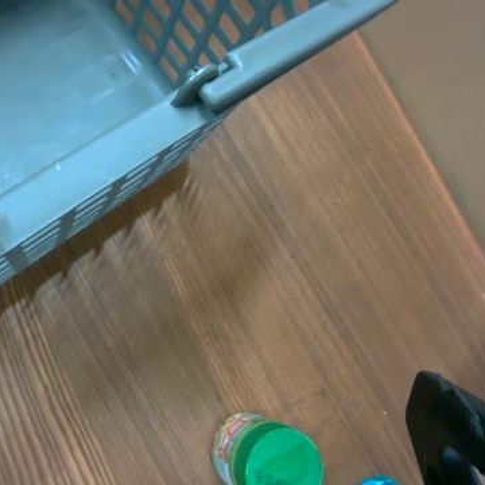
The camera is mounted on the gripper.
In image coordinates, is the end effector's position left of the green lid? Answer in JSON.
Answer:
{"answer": true}
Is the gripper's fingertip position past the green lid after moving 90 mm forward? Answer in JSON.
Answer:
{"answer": false}
